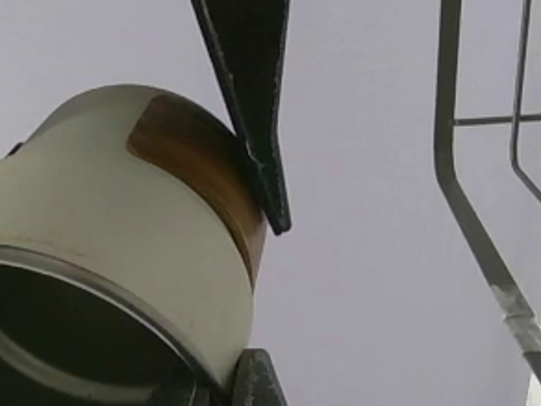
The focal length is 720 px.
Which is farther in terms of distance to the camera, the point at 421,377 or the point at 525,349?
the point at 421,377

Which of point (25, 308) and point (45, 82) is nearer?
point (25, 308)

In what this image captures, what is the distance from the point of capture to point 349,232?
567mm

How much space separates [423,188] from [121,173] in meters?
0.440

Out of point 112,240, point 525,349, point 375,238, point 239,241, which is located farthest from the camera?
point 375,238

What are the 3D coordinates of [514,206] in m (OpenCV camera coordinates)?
(0.188, 0.003, 0.558)

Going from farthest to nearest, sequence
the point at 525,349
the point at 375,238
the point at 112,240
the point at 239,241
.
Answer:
the point at 375,238, the point at 525,349, the point at 239,241, the point at 112,240

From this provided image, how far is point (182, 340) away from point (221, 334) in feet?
0.042

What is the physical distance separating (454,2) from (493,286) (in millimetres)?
151

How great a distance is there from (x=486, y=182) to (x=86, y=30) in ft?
1.019

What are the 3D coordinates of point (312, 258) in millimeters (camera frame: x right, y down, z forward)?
(33, 45, 577)

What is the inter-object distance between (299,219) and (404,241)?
86 mm

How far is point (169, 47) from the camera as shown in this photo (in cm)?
50.2

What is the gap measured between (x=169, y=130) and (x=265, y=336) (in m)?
0.472

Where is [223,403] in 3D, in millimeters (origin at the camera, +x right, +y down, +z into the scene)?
(-7, 30, 107)

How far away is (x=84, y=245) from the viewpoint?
11.2 cm

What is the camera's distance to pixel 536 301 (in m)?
0.580

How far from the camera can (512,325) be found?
244 mm

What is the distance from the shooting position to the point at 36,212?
0.117m

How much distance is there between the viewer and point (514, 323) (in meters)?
0.244

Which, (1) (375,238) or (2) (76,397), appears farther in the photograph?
(1) (375,238)

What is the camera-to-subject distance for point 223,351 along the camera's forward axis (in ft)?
0.402

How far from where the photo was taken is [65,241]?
0.111m
